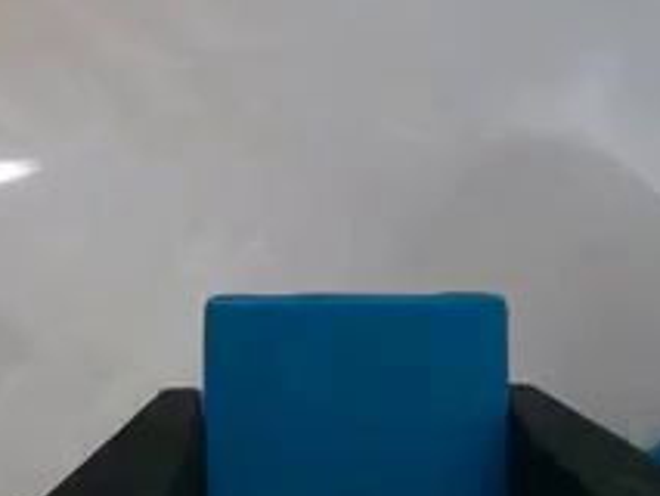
Please tell me the depth of the point at (63, 97) as seen from the camera. (Unit: mm) Roughly is fine.
238

What distance separates the point at (466, 60) from the camera, in mm? Roughly is fine.
213

How far does the point at (360, 221) lie from the point of view of this shot, in mm? Roughly is fine.
215

What's the camera's distance to the point at (633, 358), in mm? Roughly is fine.
198

What is the depth value of the point at (199, 299), in mm? Roughly is fine.
223

Estimate the real-world distance between the point at (633, 358) and the point at (199, 299). (Unit: mm) Roughly is fine.
92

how far away is the point at (432, 159) from the point at (466, 60)
(Unit: mm) Roughly is fine.
22

